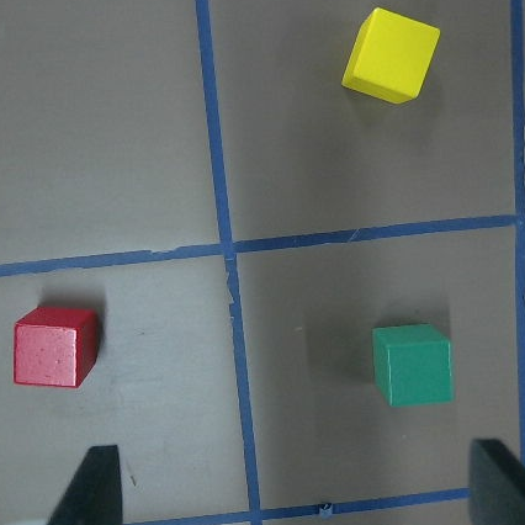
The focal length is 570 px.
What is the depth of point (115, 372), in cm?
48.1
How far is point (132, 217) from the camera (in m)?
0.461
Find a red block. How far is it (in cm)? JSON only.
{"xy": [54, 340], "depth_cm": 42.1}
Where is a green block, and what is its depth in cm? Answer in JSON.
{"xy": [413, 359], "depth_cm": 43.1}
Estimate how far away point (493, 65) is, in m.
0.450
